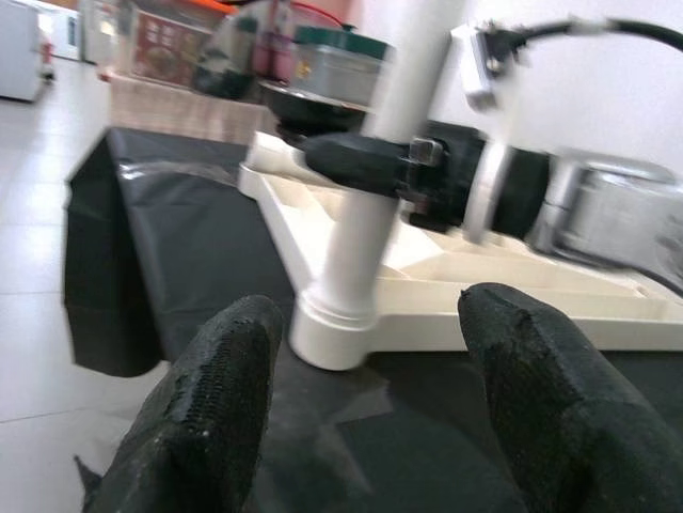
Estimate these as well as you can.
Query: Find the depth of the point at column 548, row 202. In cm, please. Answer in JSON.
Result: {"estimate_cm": 21.0}
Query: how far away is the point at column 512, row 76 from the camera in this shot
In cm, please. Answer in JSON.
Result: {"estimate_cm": 20.5}
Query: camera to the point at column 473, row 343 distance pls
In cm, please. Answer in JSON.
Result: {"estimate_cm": 9.1}
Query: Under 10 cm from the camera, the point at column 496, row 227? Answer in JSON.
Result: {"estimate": false}
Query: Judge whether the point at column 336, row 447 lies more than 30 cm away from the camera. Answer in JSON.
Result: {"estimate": false}
